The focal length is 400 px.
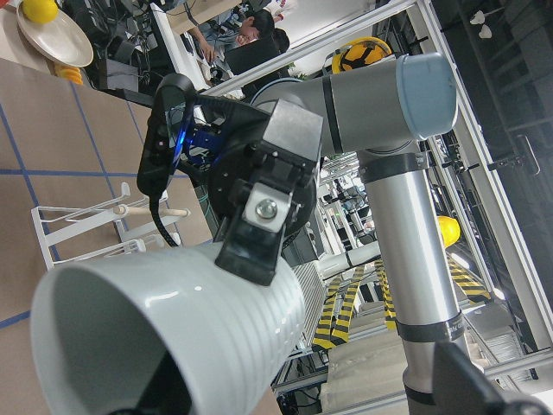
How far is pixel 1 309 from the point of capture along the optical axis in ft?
1.918

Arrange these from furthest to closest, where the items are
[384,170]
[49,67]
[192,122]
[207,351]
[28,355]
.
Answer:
[49,67], [28,355], [384,170], [192,122], [207,351]

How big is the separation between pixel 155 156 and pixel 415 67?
228 mm

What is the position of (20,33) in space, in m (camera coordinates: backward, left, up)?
(-0.940, 0.611, 0.415)

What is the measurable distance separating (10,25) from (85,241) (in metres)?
0.553

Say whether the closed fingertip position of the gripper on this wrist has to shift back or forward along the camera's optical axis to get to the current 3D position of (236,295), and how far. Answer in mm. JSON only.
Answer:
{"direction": "back", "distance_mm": 24}

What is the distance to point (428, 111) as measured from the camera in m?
0.348

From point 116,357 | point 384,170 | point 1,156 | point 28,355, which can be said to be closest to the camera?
point 116,357

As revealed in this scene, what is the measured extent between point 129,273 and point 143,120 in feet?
3.975

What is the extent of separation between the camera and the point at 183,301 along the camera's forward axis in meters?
0.120

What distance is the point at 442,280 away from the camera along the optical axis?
473mm

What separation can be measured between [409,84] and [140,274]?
29.6 centimetres

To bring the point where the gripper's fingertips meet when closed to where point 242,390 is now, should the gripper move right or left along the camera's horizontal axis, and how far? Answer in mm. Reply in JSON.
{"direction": "left", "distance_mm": 24}

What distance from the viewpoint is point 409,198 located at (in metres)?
0.466

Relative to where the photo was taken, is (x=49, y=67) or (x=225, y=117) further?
(x=49, y=67)

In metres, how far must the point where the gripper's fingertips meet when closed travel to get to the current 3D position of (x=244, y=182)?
0.079

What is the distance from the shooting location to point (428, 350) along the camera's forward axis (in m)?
0.473

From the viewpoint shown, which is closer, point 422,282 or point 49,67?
point 422,282

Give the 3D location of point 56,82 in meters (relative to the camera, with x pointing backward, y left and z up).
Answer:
(-0.901, 0.501, 0.285)

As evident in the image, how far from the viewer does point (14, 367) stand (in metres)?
0.571

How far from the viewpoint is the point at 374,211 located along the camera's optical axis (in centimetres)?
49.0

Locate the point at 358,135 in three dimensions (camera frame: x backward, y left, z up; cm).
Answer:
(-36.6, -7.2, 6.7)

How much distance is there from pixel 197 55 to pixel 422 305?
230.1 centimetres

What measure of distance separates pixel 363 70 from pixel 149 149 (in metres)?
0.201

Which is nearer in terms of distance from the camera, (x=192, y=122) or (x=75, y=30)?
(x=192, y=122)

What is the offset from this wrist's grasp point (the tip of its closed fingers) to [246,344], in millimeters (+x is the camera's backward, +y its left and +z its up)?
(32, 23, 14)

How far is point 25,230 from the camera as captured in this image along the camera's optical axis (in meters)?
0.675
